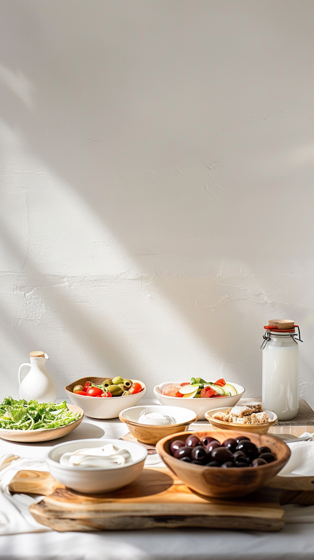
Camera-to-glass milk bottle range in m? 1.25 meters
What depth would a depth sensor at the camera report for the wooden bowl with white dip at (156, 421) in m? 1.07 meters
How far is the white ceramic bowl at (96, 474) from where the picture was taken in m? 0.84 meters
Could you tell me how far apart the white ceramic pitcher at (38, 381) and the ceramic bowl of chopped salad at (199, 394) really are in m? 0.33 meters
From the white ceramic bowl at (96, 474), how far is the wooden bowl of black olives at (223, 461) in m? 0.17 meters
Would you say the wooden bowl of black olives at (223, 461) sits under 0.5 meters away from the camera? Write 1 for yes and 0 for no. 0
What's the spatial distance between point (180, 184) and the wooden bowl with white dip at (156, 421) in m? 0.59 meters
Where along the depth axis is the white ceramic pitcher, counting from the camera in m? 1.27 meters
